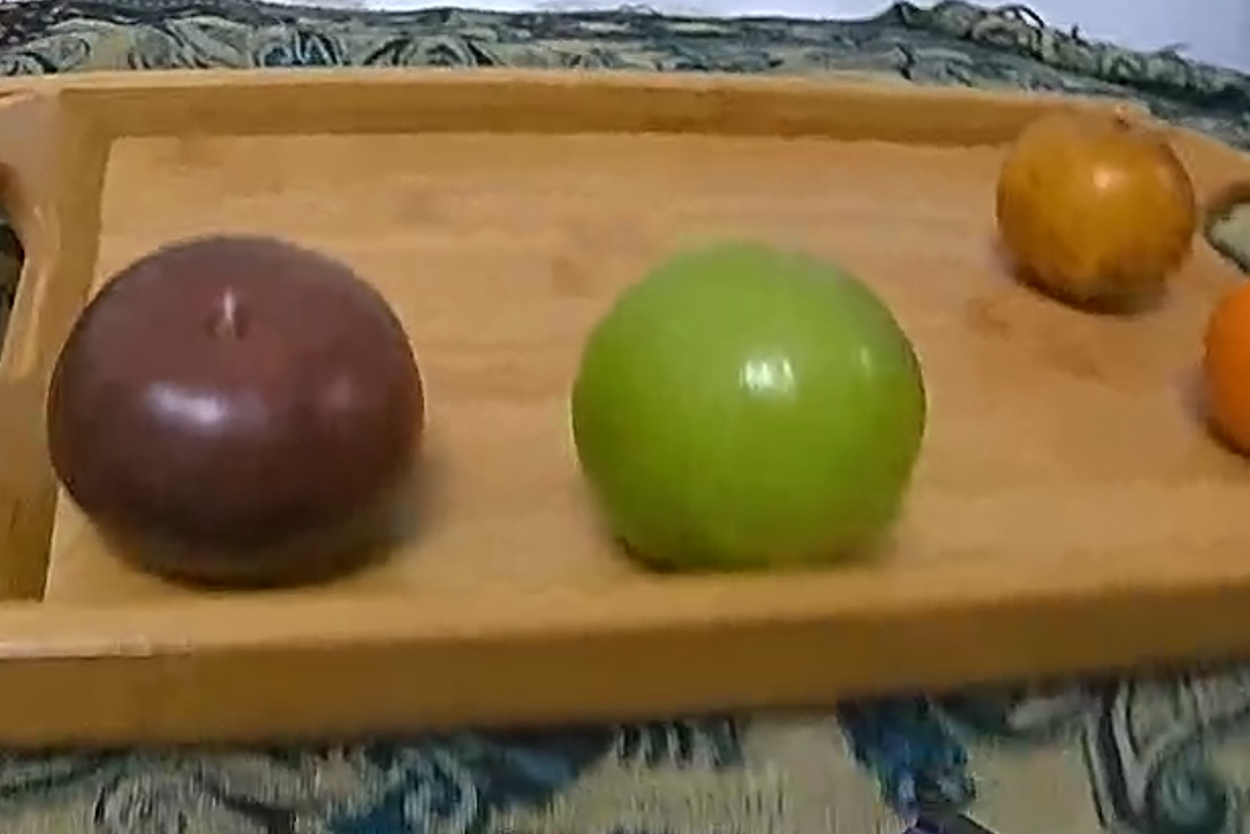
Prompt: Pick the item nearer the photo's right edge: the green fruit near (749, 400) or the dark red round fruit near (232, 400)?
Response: the green fruit

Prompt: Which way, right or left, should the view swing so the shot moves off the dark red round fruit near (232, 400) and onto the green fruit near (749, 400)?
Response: right

